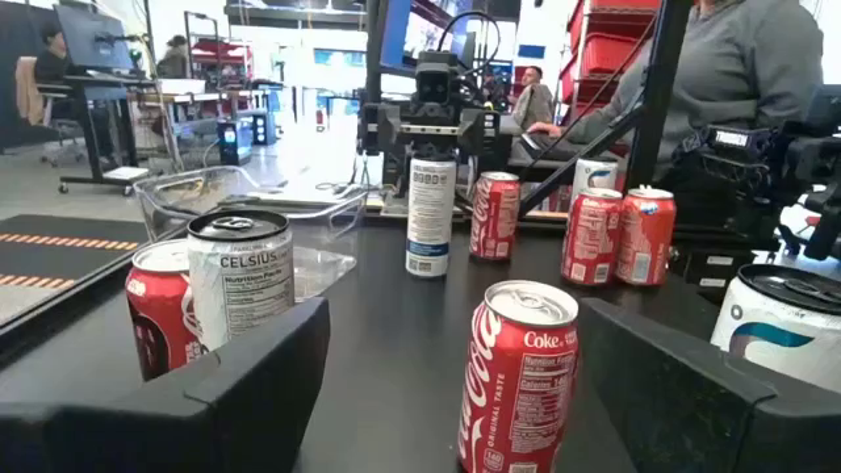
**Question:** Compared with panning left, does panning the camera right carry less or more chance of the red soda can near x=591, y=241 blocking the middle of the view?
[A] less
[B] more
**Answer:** B

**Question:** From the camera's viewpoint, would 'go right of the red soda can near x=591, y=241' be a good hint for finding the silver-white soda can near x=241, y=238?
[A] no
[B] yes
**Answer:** A

